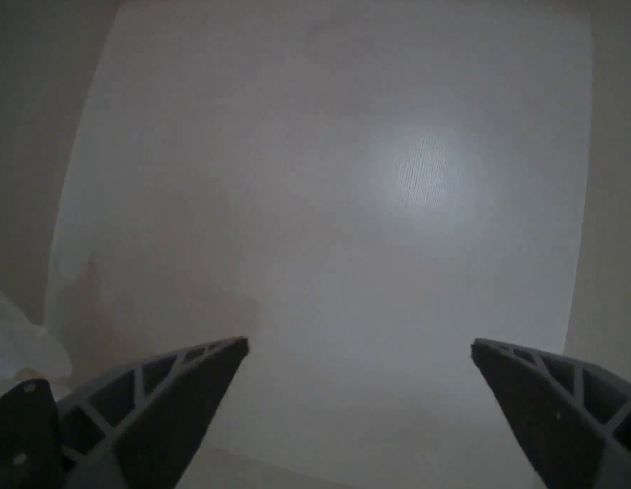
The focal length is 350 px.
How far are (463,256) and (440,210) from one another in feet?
0.25

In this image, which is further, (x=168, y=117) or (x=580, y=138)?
(x=168, y=117)

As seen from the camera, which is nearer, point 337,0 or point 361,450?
point 361,450

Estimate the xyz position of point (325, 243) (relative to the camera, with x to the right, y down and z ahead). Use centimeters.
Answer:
(1.3, -0.3, 53.8)

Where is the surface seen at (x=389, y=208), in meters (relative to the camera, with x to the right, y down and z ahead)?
(0.110, -0.056, 0.515)

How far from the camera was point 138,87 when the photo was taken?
652mm

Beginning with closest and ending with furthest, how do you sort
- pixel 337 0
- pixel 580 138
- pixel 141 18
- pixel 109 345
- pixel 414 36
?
pixel 580 138
pixel 414 36
pixel 337 0
pixel 109 345
pixel 141 18

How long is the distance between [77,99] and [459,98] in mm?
730

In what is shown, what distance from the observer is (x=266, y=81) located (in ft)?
1.91

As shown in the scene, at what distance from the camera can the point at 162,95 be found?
2.083 ft

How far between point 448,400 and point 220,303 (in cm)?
38.9

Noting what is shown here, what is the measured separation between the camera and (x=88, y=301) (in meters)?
0.65

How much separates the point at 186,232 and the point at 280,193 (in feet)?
0.58

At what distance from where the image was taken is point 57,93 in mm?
622

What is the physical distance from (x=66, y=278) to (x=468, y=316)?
739 millimetres

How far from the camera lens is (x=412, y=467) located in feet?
1.57

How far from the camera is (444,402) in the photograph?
473mm

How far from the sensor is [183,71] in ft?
2.06

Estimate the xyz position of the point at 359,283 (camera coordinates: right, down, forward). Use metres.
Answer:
(0.065, 0.058, 0.520)

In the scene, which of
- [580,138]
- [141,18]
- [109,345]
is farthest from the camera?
[141,18]

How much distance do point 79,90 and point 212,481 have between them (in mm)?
755

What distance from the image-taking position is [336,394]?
1.698 ft
